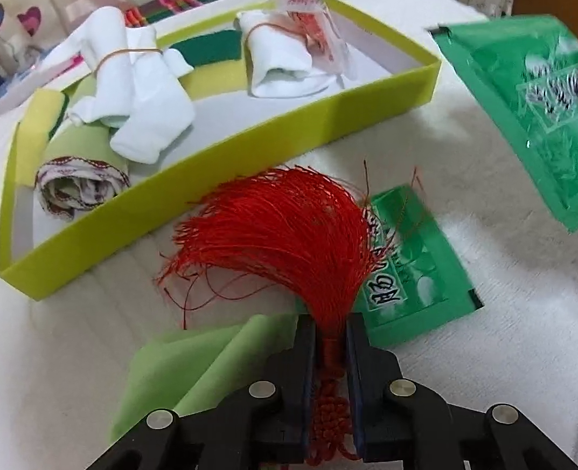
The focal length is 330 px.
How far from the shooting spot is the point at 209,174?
0.501 ft

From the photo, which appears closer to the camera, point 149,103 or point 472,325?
point 472,325

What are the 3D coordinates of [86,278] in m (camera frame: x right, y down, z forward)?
(-0.110, 0.023, 0.155)

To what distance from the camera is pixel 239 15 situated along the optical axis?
0.218 m

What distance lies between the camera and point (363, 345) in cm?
9.6

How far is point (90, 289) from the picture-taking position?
151mm

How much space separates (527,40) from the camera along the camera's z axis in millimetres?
81

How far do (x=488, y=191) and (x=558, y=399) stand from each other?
0.117m

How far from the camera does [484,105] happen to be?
0.265 ft

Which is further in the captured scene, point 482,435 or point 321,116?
point 321,116

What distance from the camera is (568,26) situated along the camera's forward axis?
1.724ft

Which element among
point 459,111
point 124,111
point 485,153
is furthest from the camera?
point 459,111

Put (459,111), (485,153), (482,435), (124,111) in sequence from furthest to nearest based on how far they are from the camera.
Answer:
(459,111) > (485,153) > (124,111) > (482,435)

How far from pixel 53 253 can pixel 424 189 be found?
0.192 meters

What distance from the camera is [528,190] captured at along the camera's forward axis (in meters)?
0.157

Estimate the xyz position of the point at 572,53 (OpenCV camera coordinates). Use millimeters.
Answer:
(107, -72, 78)

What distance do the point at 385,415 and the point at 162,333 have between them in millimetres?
106

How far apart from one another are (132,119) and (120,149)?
0.019m

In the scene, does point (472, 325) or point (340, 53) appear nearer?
point (472, 325)

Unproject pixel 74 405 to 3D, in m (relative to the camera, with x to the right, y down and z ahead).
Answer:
(-0.108, 0.081, 0.122)

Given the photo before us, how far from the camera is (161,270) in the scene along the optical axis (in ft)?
0.504

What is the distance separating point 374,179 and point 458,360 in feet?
0.328

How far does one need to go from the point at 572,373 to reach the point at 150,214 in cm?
21.9
